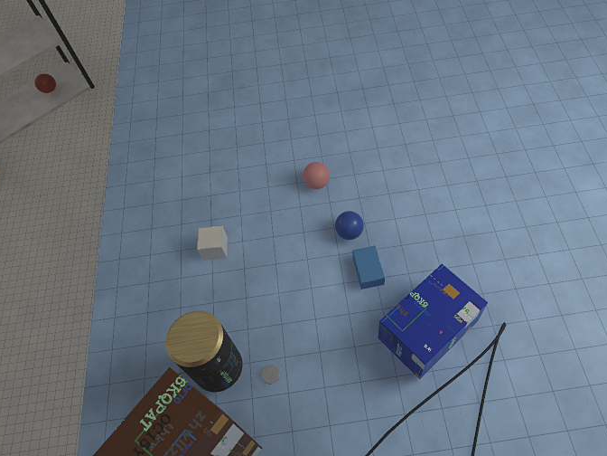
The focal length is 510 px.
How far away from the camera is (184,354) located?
1.882 ft

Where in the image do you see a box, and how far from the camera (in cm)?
[431,320], 62.5 cm

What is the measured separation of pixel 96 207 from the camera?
6.524 ft

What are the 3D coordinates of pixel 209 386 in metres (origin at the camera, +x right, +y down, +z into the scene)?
(-0.117, 0.197, 0.642)

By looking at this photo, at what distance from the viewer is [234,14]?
106.9 centimetres

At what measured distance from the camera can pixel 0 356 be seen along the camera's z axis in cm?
170.9

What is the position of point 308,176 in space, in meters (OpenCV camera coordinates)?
(0.008, -0.079, 0.793)

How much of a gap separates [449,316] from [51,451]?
4.614 ft

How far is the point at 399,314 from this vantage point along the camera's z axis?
633 mm

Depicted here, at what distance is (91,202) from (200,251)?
1426mm

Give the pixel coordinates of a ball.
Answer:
[316,175]

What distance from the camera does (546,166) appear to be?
80.4 cm

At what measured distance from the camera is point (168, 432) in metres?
0.437

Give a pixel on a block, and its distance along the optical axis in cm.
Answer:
(212, 242), 74.6 cm

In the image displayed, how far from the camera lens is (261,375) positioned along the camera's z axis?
2.210ft

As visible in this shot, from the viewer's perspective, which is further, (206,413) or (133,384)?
(133,384)

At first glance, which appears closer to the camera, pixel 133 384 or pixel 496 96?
pixel 133 384

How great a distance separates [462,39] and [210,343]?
0.749m
